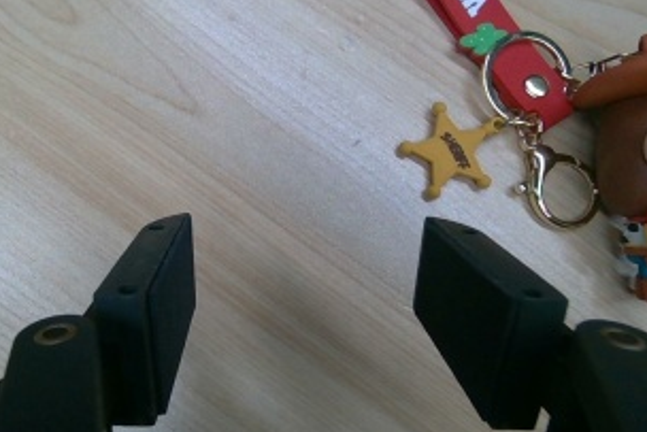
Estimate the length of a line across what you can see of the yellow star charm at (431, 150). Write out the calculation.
True size ≈ 2.4 cm
Opposite edges: (401, 142), (477, 162)
Size in the image = √((477 − 401)² + (162 − 142)²) = 79 px
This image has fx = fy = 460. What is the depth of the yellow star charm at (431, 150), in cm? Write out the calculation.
Depth = focal length × true size ÷ size in the image = 460 × 2.4 ÷ 79 = 14.0 cm
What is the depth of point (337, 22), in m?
0.150
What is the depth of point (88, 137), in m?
0.140
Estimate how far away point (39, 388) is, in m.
0.057
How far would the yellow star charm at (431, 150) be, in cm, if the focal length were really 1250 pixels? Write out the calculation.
Depth = focal length × true size ÷ size in the image = 1250 × 2.4 ÷ 79 = 38.0 cm
